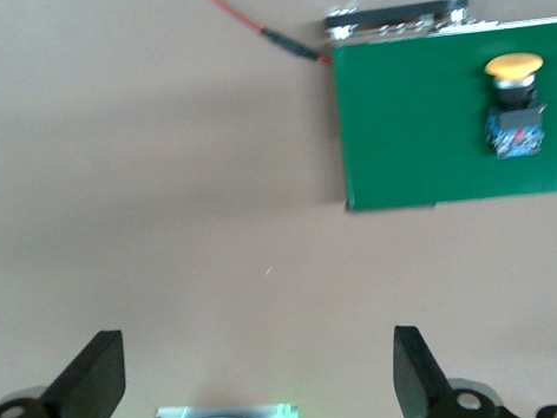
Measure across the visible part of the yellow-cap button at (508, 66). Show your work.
Physical size ~ 4.2 cm
Edges: (486, 66), (541, 66)
Size in pixels = 541 - 486 = 55 px
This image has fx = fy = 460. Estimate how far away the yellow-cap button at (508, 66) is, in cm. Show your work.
Distance = focal length * physical size / size in pixels = 460 * 4.2 / 55 = 35.1 cm
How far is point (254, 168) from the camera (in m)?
0.489
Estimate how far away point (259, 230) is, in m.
0.515
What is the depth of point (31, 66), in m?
0.466
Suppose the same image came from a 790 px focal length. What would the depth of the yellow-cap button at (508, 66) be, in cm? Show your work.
Distance = focal length * physical size / size in pixels = 790 * 4.2 / 55 = 60.3 cm
